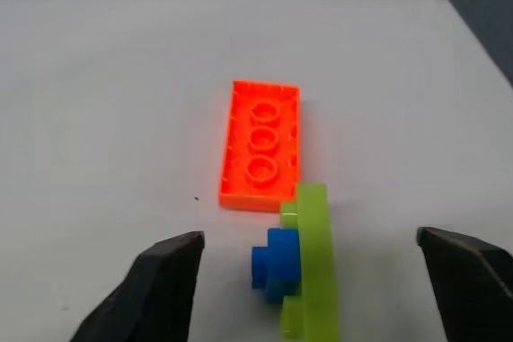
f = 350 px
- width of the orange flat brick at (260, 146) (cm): 3.3
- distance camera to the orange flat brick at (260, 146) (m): 0.151
